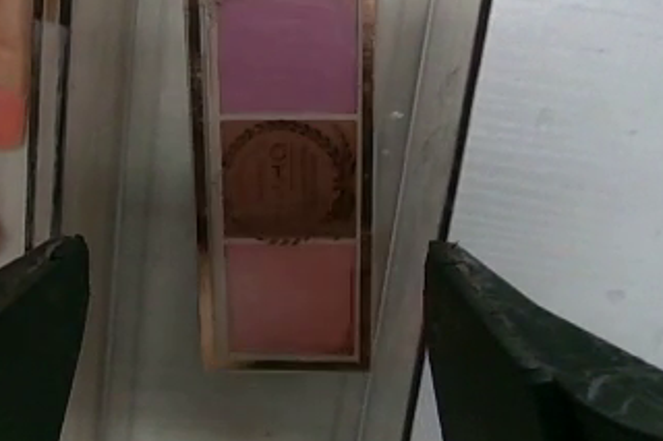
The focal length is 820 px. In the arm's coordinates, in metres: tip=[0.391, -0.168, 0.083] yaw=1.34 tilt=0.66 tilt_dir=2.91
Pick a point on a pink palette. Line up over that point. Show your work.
Pink palette: at (282, 168)
Spot straight below the gripper: (261, 176)
Offset right in the image: about 0.006 m
Offset up in the image: about 0.002 m
Image right, in the arm's axes = (cos(yaw), sin(yaw)) = (cos(1.34), sin(1.34)) = (0.229, 0.973)
Image up, in the arm's axes = (-sin(yaw), cos(yaw)) = (-0.973, 0.229)
Move = offset right * image right + offset up * image up = 0.006 * (0.229, 0.973) + 0.002 * (-0.973, 0.229) = (-0.001, 0.006) m
New position = tip + move = (0.391, -0.168) + (-0.001, 0.006) = (0.390, -0.162) m
Length of the move = sqrt((-0.001)^2 + 0.006^2) = 0.006 m
Lined up to begin with (within 0.02 m)? 0.006 < 0.02, so yes
